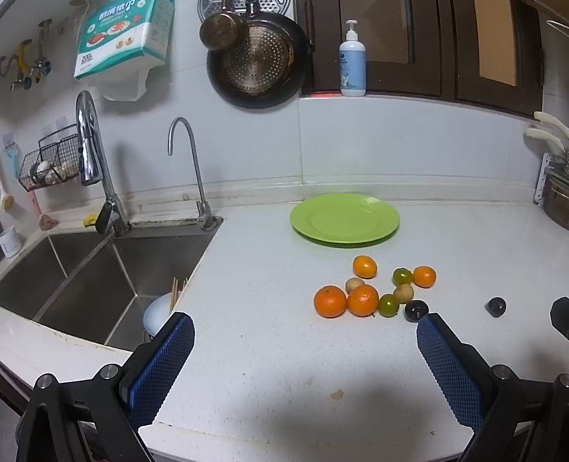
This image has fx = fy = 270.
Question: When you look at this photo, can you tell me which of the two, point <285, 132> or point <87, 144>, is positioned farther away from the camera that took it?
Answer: point <285, 132>

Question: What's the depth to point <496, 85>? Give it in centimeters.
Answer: 49.3

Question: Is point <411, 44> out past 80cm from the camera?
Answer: No

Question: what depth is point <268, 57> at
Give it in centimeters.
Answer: 46.4

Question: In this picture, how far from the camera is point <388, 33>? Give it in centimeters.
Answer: 50.4

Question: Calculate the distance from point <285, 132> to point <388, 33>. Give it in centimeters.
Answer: 37.8

